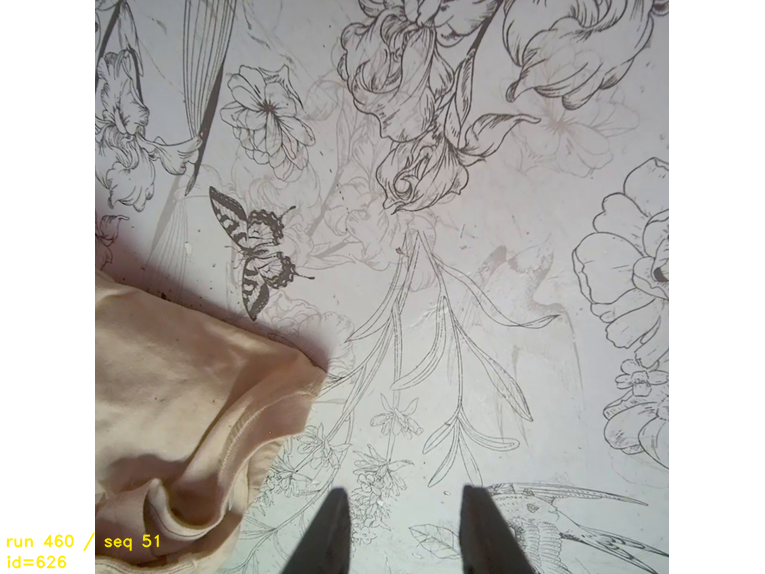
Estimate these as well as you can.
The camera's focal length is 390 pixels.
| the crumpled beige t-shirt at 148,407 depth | 27.1 cm |
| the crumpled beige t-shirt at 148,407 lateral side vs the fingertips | left |
